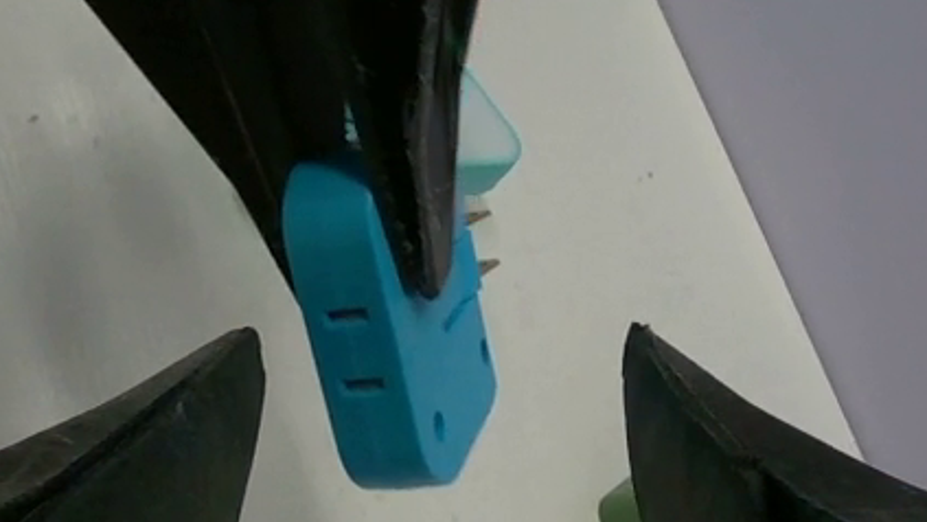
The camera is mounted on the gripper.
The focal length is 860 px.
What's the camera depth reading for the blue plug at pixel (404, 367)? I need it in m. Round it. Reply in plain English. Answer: Approximately 0.15 m.
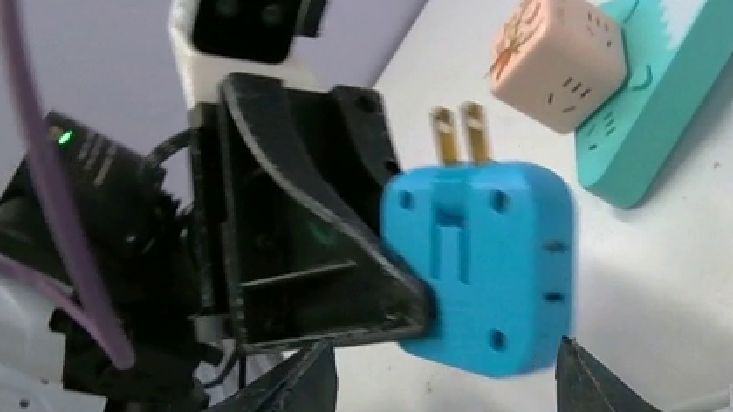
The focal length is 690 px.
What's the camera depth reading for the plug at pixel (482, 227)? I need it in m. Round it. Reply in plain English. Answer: Approximately 0.18 m.
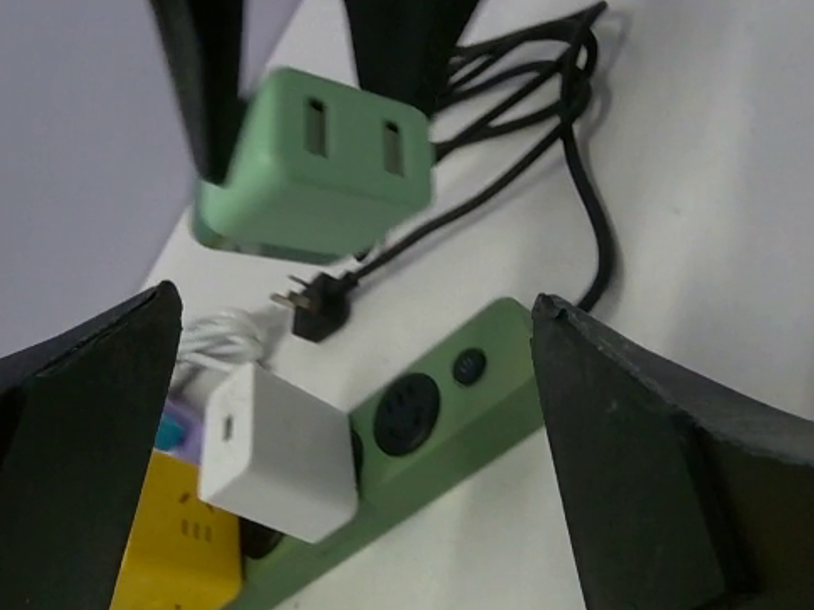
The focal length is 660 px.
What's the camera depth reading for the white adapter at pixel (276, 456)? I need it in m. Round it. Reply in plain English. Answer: Approximately 0.25 m.
